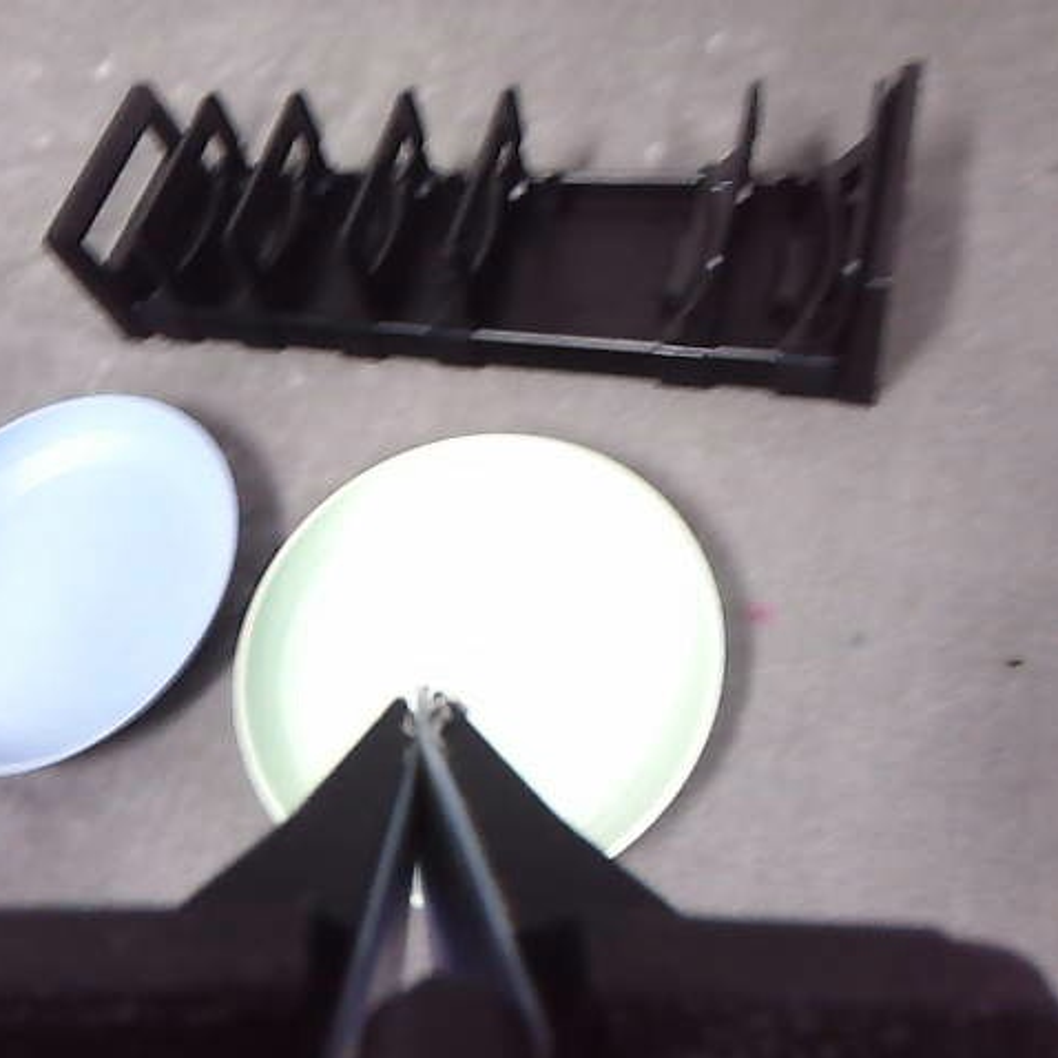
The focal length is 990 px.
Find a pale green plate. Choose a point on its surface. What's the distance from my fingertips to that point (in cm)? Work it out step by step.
Where the fingertips would meet: pixel (430, 720), depth ≈ 13.4 cm
Pale green plate: pixel (510, 574), depth ≈ 43.8 cm
Ahead = object depth − fingertip depth = 43.8 − 13.4 = 30.4 cm
Right of the fingertips ≈ 3.5 cm
Down from the fingertips ≈ -0.5 cm
Distance = √(ahead² + right² + down²) = √(30.4² + 3.5² + (-0.5)²) = 30.6 cm
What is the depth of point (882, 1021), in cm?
5.4
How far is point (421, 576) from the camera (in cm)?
45.2
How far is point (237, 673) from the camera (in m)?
0.438
